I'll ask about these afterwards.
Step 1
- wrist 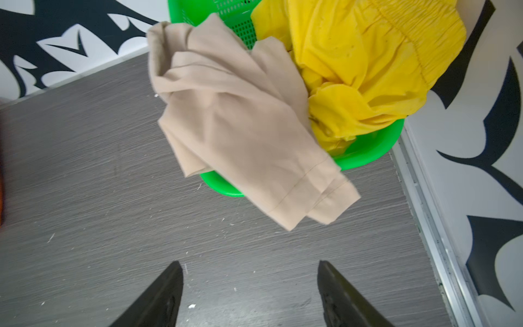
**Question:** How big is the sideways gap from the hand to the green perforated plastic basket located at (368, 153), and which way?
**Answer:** Right 13.9 cm

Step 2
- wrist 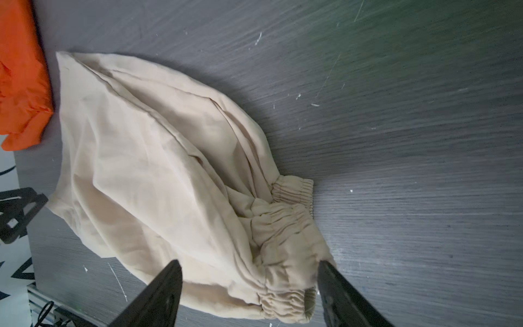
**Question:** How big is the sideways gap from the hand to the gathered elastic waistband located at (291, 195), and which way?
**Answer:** Right 4.0 cm

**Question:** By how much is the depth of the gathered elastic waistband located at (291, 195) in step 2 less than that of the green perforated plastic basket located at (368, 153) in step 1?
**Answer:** 4.3 cm

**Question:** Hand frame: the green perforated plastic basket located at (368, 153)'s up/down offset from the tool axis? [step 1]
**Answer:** Up 0.4 cm

